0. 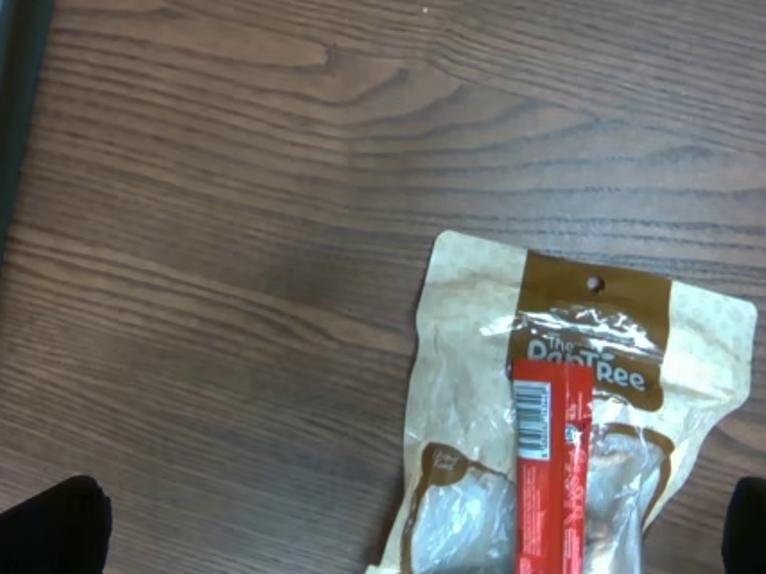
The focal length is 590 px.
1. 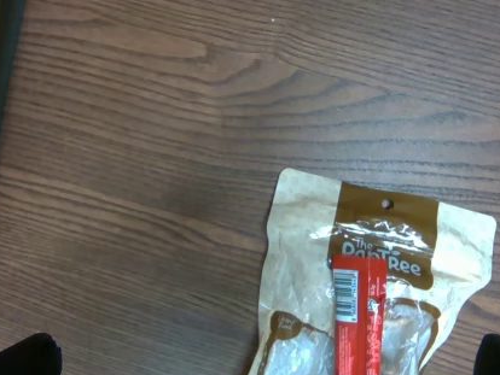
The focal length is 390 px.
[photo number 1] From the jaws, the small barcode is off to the right as seen in the photo.
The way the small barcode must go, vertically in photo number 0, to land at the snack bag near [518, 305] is up.
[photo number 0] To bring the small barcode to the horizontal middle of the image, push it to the left.
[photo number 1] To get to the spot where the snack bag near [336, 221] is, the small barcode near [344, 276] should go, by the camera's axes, 3 millimetres to the left, 35 millimetres up and 12 millimetres forward.
